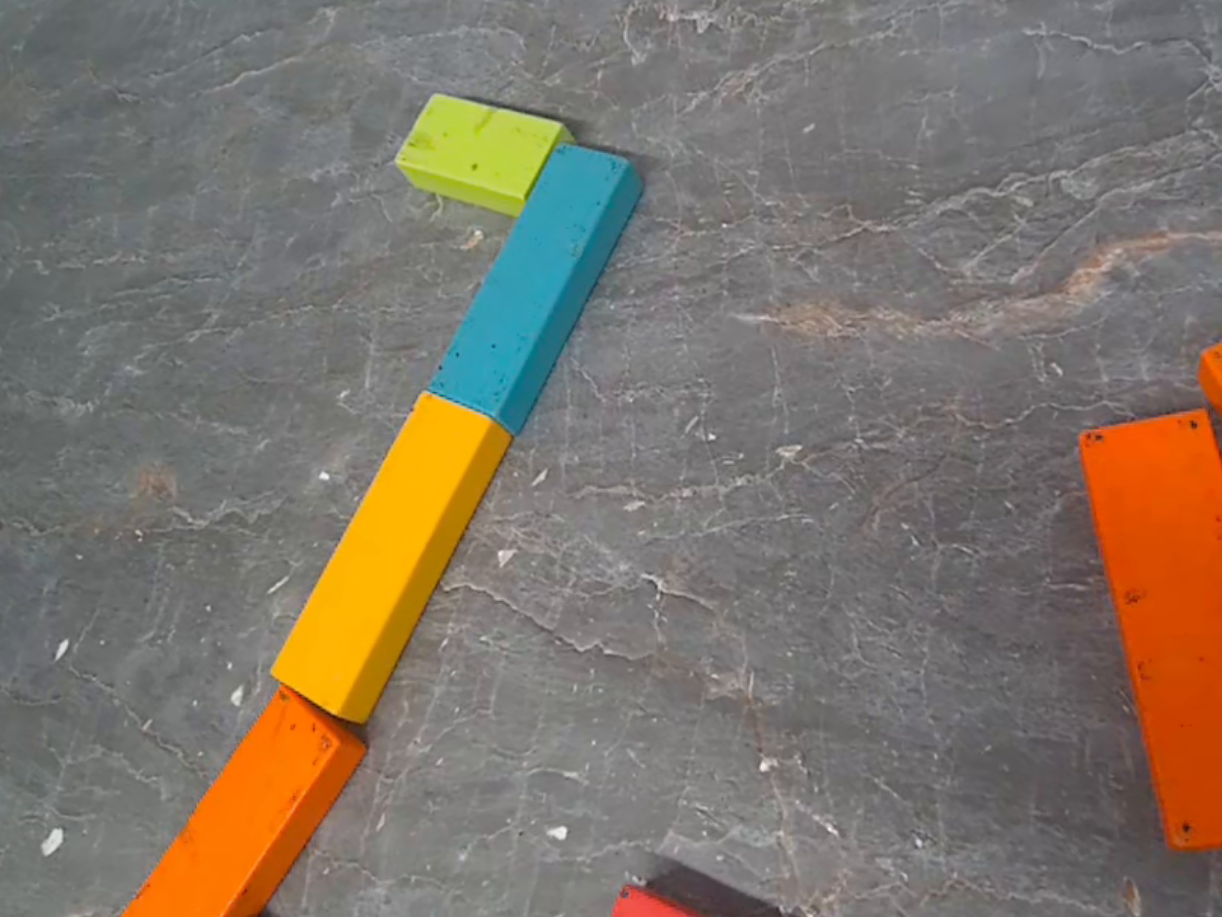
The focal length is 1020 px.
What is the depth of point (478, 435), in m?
0.31
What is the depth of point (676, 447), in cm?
30.1
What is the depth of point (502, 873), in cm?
26.9
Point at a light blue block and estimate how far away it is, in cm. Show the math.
Pixel: (521, 320)
Edge pixels: (476, 409), (603, 155)
Span in pixels = sqrt((603 - 476)^2 + (409 - 155)^2) = 284 px
True span: about 8.9 cm
Depth = focal length * true span / span in pixels = 1020 * 8.9 / 284 = 32.0 cm
